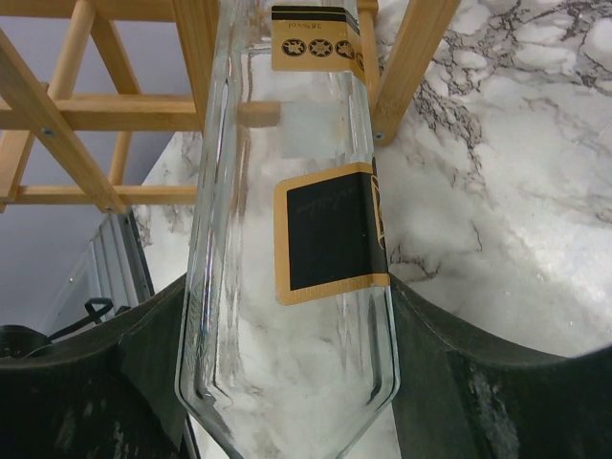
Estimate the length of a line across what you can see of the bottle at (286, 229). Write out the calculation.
Physical size: about 5.9 cm
Edges: (193, 229), (382, 229)
Apparent size = 382 - 193 = 189 px
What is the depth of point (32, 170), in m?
0.473
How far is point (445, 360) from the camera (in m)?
0.069
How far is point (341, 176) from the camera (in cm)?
12.3
